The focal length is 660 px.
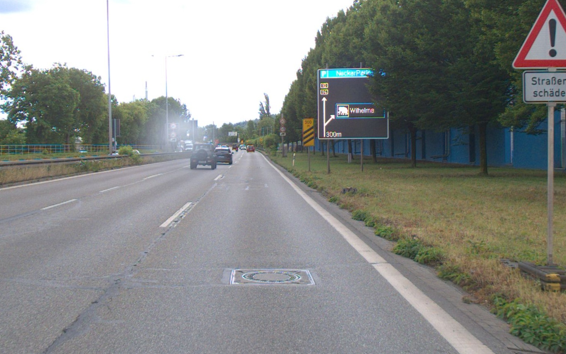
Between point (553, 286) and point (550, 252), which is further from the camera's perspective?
point (550, 252)

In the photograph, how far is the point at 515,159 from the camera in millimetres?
39295

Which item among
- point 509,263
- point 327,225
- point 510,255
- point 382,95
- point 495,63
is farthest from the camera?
point 382,95

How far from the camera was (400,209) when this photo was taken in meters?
15.0

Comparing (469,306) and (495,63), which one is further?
(495,63)

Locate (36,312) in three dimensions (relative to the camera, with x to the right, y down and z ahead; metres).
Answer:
(-2.31, 1.21, 6.17)

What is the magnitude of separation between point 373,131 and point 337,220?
21.0 metres

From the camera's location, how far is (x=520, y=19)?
1580 centimetres

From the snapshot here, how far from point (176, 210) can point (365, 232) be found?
18.4ft

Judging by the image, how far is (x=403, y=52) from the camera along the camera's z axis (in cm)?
2701

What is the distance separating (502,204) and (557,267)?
28.0 feet

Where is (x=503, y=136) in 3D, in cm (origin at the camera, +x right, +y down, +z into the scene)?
(1341, -234, 4025)

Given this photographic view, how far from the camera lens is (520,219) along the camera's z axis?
12.1 metres

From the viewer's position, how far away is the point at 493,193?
18518mm

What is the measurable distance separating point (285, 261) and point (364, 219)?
19.6ft

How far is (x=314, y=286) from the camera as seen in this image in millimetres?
7385

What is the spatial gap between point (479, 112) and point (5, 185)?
19.8 m

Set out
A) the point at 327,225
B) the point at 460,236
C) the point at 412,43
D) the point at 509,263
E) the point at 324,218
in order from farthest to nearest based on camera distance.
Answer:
the point at 412,43 → the point at 324,218 → the point at 327,225 → the point at 460,236 → the point at 509,263

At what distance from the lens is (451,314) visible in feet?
20.3

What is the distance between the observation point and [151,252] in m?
9.50

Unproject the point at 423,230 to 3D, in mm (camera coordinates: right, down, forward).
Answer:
(2336, 850, 11040)

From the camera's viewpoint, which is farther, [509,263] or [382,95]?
[382,95]

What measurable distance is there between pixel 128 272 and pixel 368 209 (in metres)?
7.74
